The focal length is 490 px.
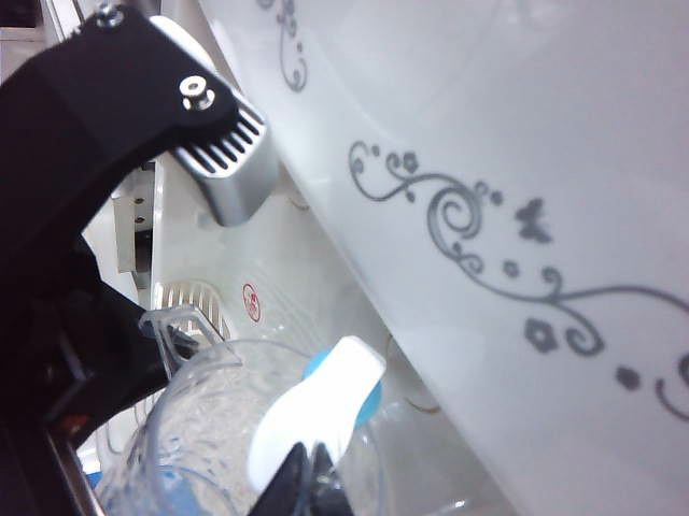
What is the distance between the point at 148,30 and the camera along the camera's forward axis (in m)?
0.12

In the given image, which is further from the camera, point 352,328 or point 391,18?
point 352,328

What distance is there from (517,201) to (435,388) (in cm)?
5.0

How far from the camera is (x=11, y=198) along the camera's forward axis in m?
0.11

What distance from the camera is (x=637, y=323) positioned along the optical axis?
72 mm

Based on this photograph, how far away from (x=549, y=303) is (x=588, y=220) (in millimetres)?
16

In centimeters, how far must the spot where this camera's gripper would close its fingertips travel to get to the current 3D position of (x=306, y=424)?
1.4

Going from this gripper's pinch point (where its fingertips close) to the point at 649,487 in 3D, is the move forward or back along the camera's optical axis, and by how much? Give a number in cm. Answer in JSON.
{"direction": "back", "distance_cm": 1.9}

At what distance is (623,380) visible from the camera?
7.6cm

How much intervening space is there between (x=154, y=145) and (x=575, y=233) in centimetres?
9.3

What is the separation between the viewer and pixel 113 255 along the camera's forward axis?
568 millimetres

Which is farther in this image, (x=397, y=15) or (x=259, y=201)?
(x=259, y=201)

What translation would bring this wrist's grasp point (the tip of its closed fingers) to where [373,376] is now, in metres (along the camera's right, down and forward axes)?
(0.015, -0.006, 0.030)

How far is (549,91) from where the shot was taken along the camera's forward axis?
0.07m

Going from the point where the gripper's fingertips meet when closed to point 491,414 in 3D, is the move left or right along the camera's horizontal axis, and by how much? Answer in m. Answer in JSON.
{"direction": "right", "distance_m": 0.038}

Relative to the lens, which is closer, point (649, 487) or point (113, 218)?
point (649, 487)

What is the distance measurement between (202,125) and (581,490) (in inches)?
4.28

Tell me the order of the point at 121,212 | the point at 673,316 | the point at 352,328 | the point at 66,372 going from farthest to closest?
1. the point at 121,212
2. the point at 352,328
3. the point at 66,372
4. the point at 673,316

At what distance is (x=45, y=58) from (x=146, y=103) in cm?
3.2

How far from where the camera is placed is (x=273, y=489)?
0.268 ft

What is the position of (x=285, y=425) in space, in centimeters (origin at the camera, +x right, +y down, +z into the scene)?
(-1.4, 3.8, 10.9)

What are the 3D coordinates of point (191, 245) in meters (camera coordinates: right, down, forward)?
(-0.111, -0.008, 0.342)

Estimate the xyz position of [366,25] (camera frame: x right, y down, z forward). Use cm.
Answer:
(0.3, -4.9, 10.4)

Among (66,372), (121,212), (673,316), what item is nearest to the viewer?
(673,316)

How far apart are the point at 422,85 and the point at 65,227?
0.284 feet

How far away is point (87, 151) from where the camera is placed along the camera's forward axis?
0.11 m

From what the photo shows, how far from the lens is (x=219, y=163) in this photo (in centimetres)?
12.1
